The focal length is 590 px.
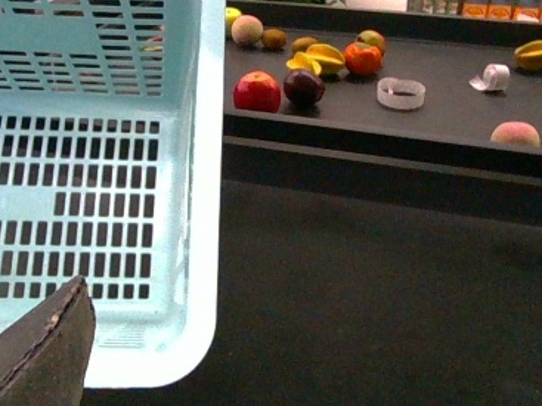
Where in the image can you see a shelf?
[430, 142]

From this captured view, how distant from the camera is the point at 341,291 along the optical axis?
2.406 ft

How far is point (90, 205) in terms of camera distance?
534 millimetres

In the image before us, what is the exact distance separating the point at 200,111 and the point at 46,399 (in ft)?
0.914

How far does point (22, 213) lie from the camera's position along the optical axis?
525mm

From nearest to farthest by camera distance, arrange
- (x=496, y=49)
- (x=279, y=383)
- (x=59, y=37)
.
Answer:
(x=59, y=37) → (x=279, y=383) → (x=496, y=49)

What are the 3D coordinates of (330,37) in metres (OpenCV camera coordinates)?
(0.154, -0.431, 1.501)

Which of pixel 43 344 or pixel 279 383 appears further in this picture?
pixel 279 383

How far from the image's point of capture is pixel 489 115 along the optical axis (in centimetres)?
113.4

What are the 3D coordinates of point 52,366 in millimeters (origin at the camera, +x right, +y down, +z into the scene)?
(-31, 23, 84)

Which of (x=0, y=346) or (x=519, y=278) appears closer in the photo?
(x=0, y=346)

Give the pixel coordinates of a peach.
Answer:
(516, 133)

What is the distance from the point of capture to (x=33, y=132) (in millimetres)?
534

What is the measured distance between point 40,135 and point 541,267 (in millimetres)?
627

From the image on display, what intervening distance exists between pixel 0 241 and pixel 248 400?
0.938 feet

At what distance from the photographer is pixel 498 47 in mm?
1430

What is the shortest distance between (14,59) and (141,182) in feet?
0.497

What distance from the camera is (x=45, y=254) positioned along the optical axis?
1.681ft

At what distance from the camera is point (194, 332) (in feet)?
1.045
